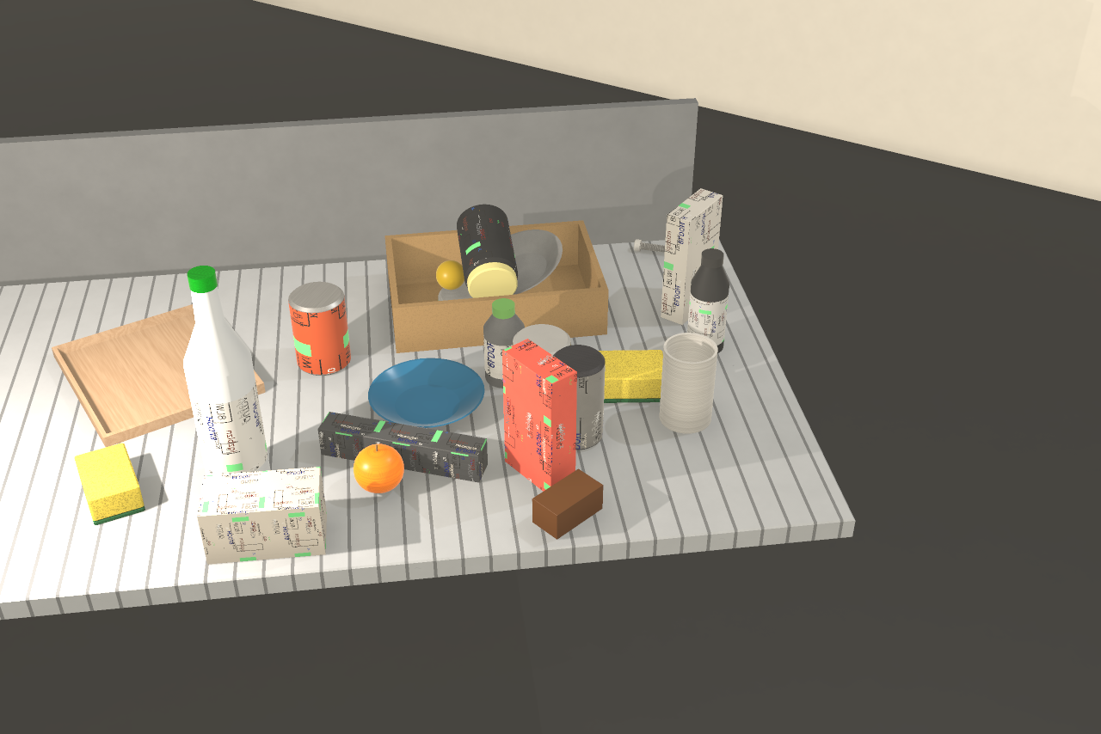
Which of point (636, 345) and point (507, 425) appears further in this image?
point (636, 345)

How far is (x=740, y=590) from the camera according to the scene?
2.420 m

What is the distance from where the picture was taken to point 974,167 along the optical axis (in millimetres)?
3804

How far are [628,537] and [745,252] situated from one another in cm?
205.0

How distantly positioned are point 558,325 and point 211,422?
0.539 metres

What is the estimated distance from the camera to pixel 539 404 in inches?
58.33

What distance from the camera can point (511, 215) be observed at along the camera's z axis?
223.4 cm

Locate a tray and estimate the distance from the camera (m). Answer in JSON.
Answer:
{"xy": [133, 375], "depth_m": 1.744}

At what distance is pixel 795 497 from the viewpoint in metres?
1.547

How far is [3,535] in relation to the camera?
149.2 centimetres

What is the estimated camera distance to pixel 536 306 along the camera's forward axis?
1782 mm

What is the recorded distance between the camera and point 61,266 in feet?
7.131

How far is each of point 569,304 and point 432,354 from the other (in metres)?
0.204

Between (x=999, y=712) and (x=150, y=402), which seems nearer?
(x=150, y=402)

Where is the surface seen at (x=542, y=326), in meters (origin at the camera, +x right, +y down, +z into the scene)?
(-0.011, -0.053, 1.650)

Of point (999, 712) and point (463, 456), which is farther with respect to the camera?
point (999, 712)

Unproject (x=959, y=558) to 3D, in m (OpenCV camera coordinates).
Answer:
(0.794, 0.372, 2.490)

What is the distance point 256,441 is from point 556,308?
482 millimetres
